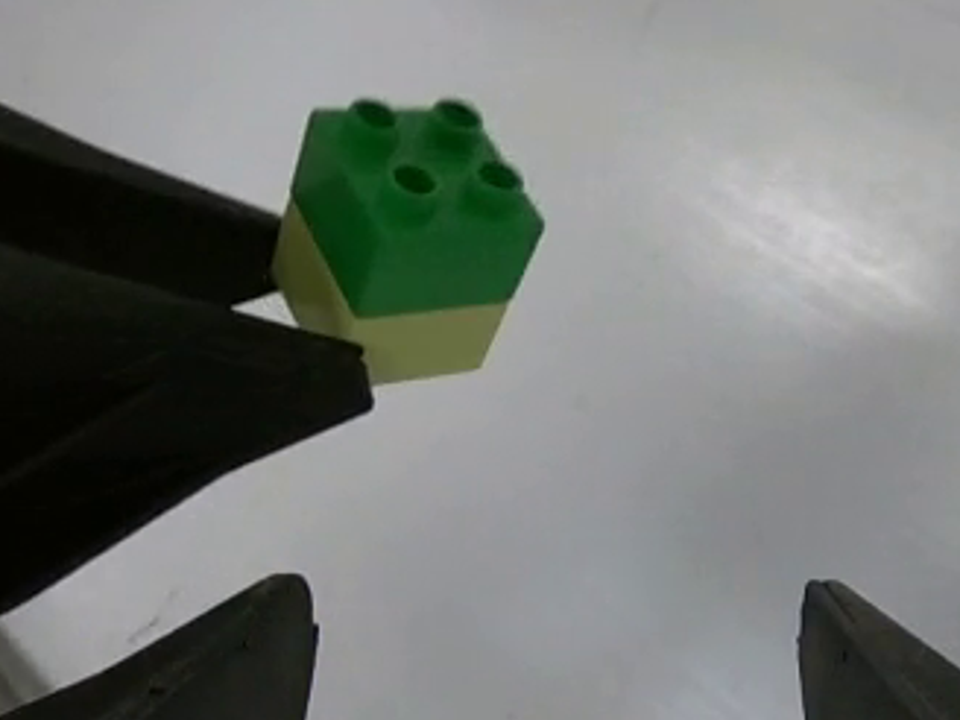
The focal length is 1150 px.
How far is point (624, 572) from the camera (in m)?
0.373
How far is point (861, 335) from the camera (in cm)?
33.2
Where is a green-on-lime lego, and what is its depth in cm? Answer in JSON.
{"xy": [425, 220], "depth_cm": 18.5}
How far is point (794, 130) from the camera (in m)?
0.343
